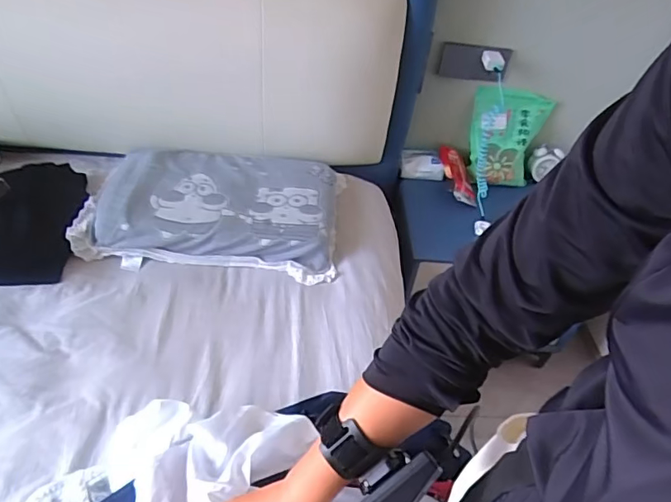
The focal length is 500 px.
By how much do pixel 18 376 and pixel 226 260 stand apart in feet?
1.413

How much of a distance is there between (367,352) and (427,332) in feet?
1.991

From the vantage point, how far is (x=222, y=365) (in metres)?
0.910

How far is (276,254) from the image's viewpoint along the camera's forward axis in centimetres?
108.5

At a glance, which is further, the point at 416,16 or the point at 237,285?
the point at 416,16

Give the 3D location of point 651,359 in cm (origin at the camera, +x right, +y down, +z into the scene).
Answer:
(13.0, 4.5, 20.7)

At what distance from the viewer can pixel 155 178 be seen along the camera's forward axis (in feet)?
3.786

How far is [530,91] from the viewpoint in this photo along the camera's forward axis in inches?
55.20

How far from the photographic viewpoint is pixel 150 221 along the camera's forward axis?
1.056 meters

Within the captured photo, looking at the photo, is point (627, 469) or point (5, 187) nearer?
point (627, 469)

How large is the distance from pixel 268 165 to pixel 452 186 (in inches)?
20.63

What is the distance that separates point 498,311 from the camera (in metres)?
0.328

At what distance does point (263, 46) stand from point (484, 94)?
24.21 inches

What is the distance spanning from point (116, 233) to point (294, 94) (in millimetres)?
628

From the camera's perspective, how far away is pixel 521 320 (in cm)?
32.4

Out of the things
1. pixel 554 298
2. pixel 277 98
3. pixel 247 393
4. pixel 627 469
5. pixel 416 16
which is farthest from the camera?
pixel 277 98

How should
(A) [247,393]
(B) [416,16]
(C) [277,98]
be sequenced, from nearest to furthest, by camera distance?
(A) [247,393] → (B) [416,16] → (C) [277,98]

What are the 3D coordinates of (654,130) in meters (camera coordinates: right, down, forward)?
(0.143, -0.054, 0.226)

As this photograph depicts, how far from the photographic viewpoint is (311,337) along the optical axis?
0.980 meters

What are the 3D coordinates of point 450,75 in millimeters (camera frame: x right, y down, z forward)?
(308, -469, 1346)

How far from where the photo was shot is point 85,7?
3.299ft

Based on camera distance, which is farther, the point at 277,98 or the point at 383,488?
the point at 277,98

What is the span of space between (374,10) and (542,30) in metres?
0.428
